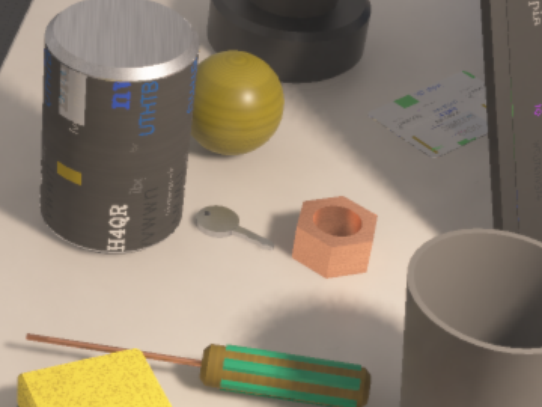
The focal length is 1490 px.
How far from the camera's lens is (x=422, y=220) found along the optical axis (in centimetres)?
79.8

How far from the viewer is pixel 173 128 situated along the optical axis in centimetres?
71.0

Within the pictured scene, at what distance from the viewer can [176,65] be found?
0.690 m

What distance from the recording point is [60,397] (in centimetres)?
62.6

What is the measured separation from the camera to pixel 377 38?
3.099 feet

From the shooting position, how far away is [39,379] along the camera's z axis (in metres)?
0.633

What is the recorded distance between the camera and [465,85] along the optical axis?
910mm

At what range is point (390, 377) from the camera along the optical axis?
27.48 inches

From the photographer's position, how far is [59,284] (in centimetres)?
72.2
